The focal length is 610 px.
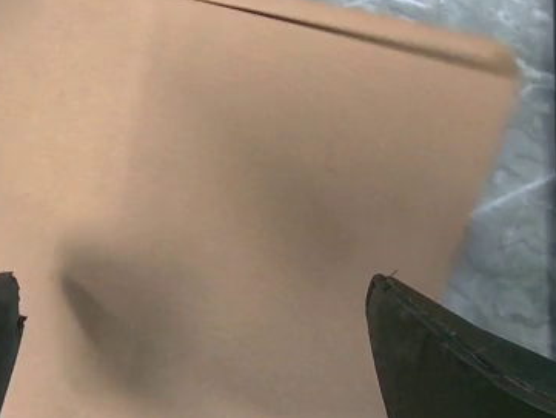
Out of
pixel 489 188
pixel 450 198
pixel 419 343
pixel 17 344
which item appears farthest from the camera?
pixel 489 188

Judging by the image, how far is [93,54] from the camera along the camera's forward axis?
14.2cm

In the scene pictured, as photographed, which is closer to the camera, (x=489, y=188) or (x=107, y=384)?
(x=107, y=384)

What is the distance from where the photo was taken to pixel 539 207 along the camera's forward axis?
0.722ft

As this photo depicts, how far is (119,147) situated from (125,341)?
0.054 metres

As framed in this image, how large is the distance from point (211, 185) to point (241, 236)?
0.015 metres

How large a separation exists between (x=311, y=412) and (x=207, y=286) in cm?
5.0

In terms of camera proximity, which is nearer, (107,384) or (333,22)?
(333,22)

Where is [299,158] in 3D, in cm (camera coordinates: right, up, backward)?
(0.5, 1.3, -15.3)

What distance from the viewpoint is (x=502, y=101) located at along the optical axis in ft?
0.510

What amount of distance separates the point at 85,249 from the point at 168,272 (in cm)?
2.3

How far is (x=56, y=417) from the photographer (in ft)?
0.560

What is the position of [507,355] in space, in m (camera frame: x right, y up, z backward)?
(0.036, -0.023, -0.098)

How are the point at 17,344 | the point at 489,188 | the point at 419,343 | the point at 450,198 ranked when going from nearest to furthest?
the point at 419,343 → the point at 17,344 → the point at 450,198 → the point at 489,188

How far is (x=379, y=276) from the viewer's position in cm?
14.9

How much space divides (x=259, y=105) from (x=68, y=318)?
7.8 cm

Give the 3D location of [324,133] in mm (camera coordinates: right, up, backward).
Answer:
(11, 19, -152)

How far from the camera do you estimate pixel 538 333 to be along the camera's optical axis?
23.5 cm

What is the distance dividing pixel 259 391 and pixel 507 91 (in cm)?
10.2

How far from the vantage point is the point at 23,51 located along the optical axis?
0.469ft

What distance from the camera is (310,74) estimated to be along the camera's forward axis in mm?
146

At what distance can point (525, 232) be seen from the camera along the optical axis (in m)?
0.222

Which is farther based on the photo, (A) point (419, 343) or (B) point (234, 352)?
(B) point (234, 352)
